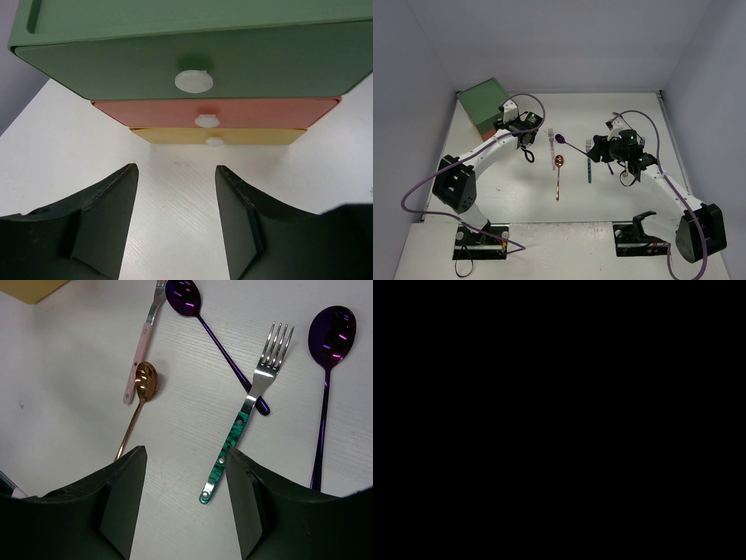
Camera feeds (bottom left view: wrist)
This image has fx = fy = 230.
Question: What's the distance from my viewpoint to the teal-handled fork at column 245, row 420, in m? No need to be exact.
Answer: approximately 0.25 metres

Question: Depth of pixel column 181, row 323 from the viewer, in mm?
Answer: approximately 301 millimetres

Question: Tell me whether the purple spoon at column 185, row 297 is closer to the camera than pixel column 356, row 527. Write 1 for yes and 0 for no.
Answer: 0

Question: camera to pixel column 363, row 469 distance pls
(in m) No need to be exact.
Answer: approximately 0.21 metres

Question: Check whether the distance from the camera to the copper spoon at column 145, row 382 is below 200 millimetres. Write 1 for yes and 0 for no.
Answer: 0

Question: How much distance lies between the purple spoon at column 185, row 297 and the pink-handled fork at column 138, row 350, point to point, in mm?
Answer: approximately 91 millimetres

